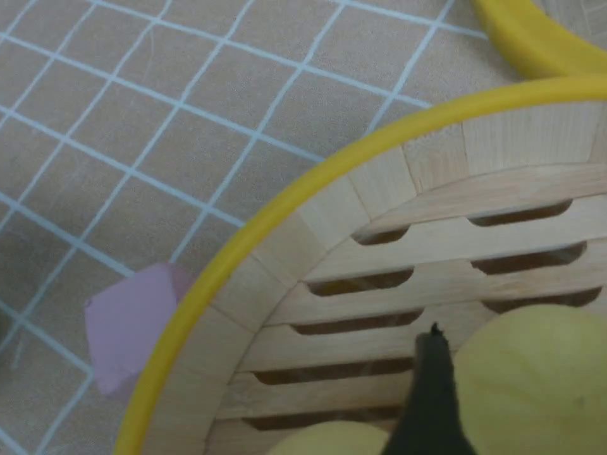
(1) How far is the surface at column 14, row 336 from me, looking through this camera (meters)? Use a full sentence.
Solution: The camera sees the surface at column 14, row 336 at a depth of 0.259 m.
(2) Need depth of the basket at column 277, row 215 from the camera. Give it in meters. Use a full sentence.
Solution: By my estimate, the basket at column 277, row 215 is 0.155 m from the camera.
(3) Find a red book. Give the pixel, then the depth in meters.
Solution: I can't answer that: there isn't a red book in the photo.
